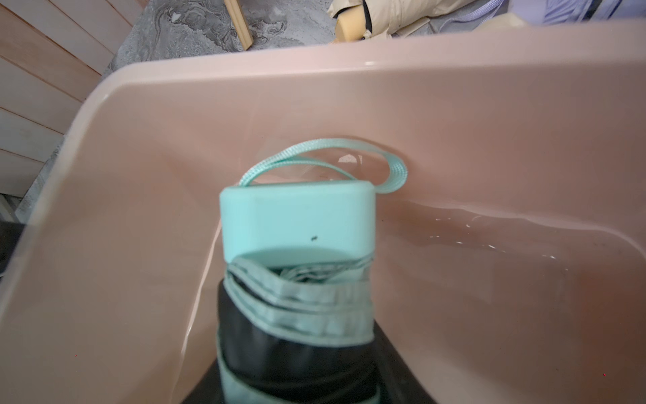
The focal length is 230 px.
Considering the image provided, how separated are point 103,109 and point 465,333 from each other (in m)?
0.242

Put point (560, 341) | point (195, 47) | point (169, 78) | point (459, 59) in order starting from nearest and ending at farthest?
point (459, 59) → point (169, 78) → point (560, 341) → point (195, 47)

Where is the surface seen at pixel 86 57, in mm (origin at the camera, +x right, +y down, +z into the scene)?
(-433, -257, 436)

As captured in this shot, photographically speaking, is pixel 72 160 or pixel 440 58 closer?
pixel 440 58

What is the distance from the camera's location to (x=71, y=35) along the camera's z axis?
0.412 metres

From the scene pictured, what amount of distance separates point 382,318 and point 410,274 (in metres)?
0.039

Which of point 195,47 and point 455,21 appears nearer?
point 455,21

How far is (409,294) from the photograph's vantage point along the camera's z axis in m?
0.177

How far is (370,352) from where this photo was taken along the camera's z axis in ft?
0.220

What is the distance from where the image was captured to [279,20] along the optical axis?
12.01 inches

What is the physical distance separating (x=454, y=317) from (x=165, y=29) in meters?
0.552

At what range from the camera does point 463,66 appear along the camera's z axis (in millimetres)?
61

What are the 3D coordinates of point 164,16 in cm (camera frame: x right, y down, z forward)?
(-26.0, -30.4, 40.2)

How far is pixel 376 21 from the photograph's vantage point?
212 mm

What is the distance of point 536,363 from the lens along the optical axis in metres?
0.146

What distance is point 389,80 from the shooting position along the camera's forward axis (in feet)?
0.231

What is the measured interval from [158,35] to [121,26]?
5.92 inches

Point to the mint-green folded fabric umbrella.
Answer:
(297, 224)
